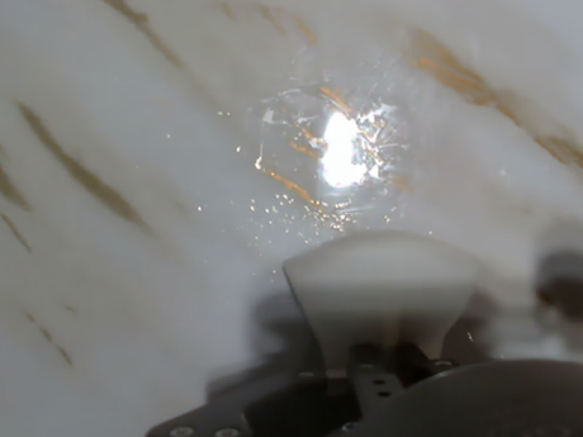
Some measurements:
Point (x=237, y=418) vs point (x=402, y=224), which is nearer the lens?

Point (x=237, y=418).

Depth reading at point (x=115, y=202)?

231 mm.

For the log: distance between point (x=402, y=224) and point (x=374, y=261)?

27 mm.

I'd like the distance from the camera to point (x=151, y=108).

231 mm.

